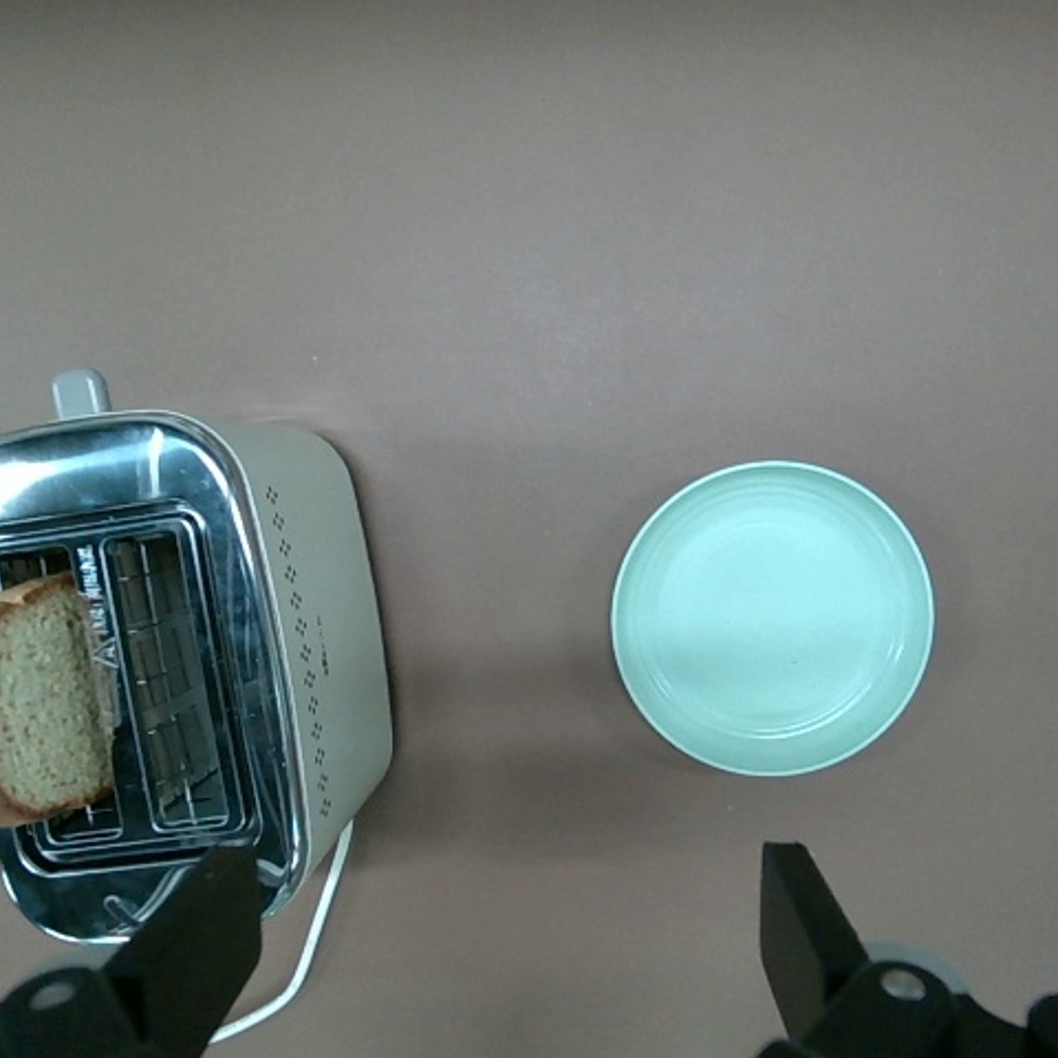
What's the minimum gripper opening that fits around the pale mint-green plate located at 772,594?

200 millimetres

